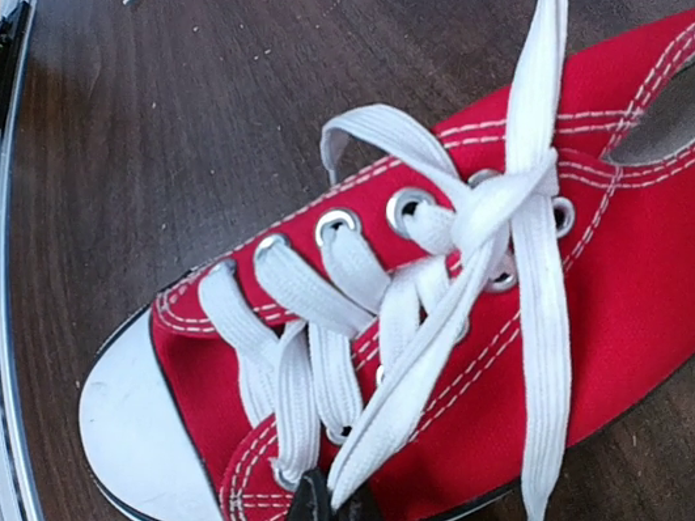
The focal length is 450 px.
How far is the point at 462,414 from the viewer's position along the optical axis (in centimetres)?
8.9

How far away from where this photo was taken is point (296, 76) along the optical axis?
170mm

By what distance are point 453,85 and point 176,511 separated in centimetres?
15.6

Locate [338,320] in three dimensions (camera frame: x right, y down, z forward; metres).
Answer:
(-0.002, 0.013, 0.094)

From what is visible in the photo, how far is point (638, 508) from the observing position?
0.093 meters

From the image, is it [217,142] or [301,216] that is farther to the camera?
[217,142]

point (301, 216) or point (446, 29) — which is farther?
point (446, 29)

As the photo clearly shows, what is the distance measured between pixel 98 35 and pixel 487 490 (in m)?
0.327

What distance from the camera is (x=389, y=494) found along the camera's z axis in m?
0.088

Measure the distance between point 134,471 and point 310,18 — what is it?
7.28 inches

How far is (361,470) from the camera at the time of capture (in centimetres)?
7.6

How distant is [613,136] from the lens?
75 millimetres

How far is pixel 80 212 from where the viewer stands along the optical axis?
19.6 centimetres

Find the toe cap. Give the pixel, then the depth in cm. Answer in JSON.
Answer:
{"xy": [138, 424], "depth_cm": 9.9}

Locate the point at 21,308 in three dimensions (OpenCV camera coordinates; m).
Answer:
(-0.178, 0.027, 0.197)

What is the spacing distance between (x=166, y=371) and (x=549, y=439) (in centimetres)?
8.8

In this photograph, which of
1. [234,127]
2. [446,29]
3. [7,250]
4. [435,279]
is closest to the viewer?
[435,279]

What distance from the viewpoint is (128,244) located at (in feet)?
0.580
